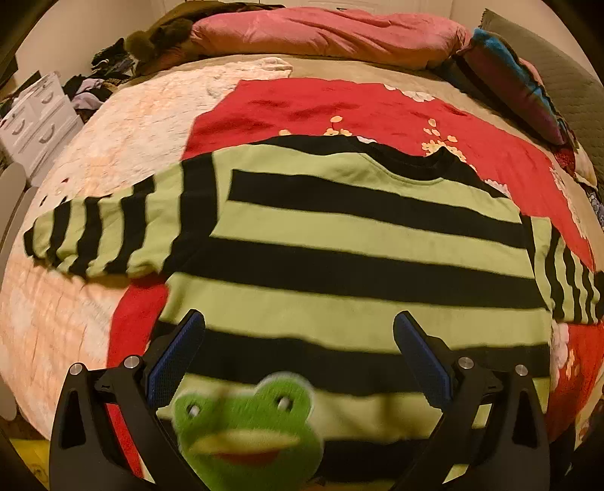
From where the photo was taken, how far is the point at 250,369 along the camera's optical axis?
0.490 feet

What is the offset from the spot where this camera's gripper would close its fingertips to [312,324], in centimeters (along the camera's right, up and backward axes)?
(0.9, -2.4, -4.2)

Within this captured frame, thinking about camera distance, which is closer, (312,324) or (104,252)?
(312,324)

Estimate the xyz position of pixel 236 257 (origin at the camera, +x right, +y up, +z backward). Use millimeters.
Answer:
(-55, -7, -198)

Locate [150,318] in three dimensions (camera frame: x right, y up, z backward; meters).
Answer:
(-0.133, -0.062, -0.168)

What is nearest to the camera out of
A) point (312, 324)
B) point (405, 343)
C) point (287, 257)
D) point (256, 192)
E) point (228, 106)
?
point (405, 343)

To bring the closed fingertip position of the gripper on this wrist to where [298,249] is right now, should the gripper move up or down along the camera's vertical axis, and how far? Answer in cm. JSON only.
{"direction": "up", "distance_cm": 3.4}

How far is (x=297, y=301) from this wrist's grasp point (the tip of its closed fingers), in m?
0.05

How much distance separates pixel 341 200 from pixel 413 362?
0.18 meters

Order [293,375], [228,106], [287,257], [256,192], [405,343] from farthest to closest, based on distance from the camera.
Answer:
[228,106], [256,192], [287,257], [293,375], [405,343]

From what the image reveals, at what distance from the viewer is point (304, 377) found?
0.15 metres

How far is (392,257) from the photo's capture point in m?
0.20

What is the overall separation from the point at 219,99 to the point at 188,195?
10.59 inches

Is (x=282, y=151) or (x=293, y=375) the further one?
(x=282, y=151)

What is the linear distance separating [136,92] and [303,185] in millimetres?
696

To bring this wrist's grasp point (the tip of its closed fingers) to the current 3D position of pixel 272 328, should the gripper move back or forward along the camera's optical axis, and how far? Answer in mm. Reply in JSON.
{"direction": "forward", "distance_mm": 38}

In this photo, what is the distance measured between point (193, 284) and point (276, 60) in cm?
57.8

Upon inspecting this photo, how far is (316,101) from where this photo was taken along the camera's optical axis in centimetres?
31.7

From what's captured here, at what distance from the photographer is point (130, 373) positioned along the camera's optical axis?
2.24 inches

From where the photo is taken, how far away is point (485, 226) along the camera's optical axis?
21.8 cm

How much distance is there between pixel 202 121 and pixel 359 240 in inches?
10.55

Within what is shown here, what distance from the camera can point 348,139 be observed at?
26.3 cm

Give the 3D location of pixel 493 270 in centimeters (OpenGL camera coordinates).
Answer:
(21.4, -2.5, -19.0)

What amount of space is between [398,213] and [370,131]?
0.15 meters

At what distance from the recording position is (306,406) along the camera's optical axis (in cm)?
13.8

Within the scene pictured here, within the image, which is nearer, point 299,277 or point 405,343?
point 405,343

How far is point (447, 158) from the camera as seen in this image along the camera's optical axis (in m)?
0.25
